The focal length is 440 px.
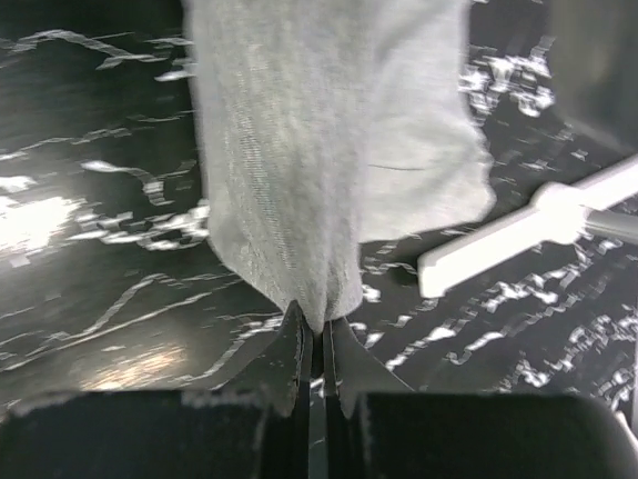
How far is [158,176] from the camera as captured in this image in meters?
0.28

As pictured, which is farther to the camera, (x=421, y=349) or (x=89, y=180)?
(x=421, y=349)

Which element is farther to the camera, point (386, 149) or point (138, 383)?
point (386, 149)

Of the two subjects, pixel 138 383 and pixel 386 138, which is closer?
pixel 138 383

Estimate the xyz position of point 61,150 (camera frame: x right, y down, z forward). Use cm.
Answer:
(-14.7, -5.1, 24.9)

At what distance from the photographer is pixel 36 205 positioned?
0.816ft

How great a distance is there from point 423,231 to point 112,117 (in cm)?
25.6

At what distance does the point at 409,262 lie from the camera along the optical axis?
0.38 meters

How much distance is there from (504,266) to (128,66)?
37.8cm

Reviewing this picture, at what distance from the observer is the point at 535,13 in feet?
1.28

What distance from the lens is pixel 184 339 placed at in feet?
1.00

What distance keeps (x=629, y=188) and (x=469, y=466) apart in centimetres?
56.1

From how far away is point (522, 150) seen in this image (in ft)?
1.38

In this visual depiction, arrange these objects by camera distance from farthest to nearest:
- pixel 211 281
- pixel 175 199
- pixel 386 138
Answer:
pixel 386 138, pixel 211 281, pixel 175 199

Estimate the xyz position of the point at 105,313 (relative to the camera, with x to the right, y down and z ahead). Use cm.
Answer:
(-13.7, 4.8, 27.7)

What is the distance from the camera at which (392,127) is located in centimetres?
33.6

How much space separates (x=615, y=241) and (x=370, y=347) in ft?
1.83

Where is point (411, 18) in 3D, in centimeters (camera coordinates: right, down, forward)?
(6.8, -16.3, 32.4)

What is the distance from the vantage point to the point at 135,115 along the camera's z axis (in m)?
0.26

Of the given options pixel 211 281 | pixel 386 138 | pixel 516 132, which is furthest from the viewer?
pixel 516 132

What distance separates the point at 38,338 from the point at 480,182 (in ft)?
1.17

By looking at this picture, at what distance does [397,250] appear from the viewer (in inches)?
14.75

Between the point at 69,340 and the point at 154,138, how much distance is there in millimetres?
138
